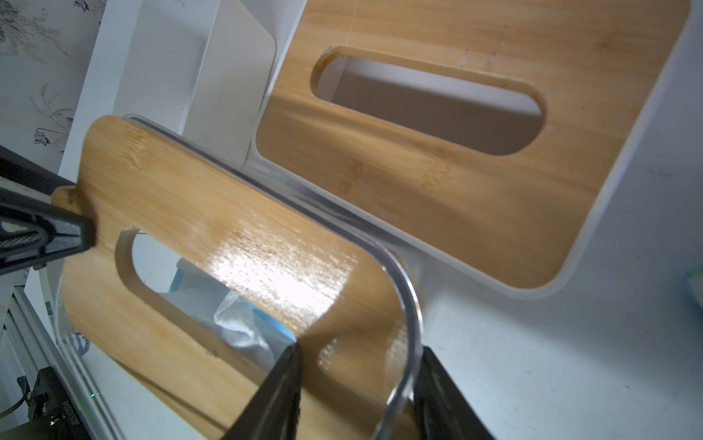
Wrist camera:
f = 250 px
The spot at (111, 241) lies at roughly 12.0 cm from the camera.
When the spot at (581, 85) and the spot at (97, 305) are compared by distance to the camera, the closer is the spot at (581, 85).
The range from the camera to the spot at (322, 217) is 9.2 cm.
